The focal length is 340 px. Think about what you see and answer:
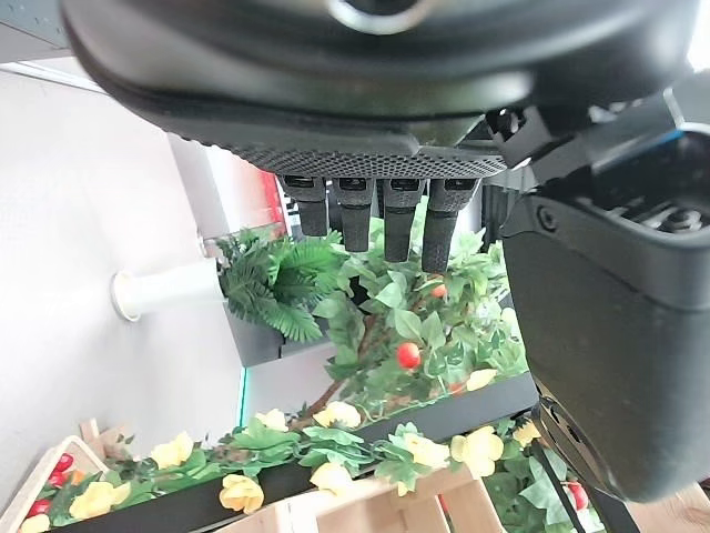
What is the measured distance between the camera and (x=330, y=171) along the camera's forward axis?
91mm

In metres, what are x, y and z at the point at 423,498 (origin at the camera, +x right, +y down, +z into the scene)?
(0.071, 0.314, 0.486)

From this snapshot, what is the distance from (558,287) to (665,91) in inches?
1.43

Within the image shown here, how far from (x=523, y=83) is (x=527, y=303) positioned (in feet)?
0.170

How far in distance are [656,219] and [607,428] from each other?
49mm

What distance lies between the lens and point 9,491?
2.814 feet

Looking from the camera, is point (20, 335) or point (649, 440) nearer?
point (649, 440)

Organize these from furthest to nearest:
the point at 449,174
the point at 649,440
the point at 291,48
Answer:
the point at 449,174, the point at 649,440, the point at 291,48

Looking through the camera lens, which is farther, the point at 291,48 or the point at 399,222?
the point at 399,222

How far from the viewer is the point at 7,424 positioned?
903 mm

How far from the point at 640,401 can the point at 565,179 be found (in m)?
0.044

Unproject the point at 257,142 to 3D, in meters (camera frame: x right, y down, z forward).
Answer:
(-0.020, -0.024, 0.060)

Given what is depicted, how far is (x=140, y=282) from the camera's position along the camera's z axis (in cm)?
157.3

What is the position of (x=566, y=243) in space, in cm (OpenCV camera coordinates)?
(3.7, -0.7, 6.4)

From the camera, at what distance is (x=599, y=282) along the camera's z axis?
61 mm

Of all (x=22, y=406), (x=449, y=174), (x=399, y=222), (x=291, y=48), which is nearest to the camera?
(x=291, y=48)

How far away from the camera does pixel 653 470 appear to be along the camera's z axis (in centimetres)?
6.9

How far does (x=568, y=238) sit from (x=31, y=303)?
1.534 meters

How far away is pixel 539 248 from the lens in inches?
2.82

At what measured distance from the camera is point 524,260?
7.8 cm

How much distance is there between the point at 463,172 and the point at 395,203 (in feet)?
0.174

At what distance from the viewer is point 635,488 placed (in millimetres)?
75

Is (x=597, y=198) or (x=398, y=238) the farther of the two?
(x=398, y=238)
